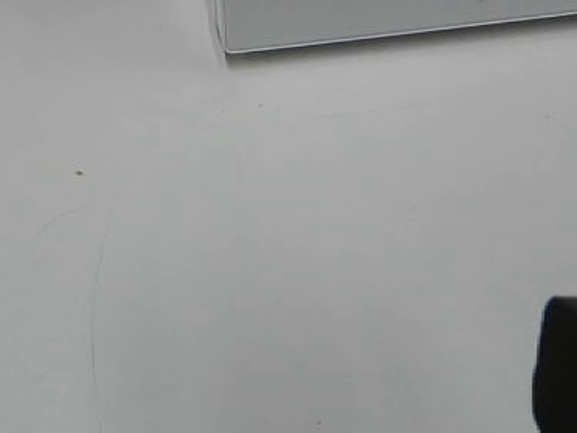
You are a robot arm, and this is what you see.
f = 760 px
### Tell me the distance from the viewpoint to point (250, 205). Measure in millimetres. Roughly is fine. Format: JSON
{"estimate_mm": 448}

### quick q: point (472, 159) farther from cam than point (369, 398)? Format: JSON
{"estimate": true}

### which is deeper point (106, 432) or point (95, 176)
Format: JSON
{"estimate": "point (95, 176)"}

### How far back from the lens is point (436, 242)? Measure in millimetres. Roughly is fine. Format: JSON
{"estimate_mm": 431}

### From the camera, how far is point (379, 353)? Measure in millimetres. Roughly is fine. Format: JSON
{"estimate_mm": 390}

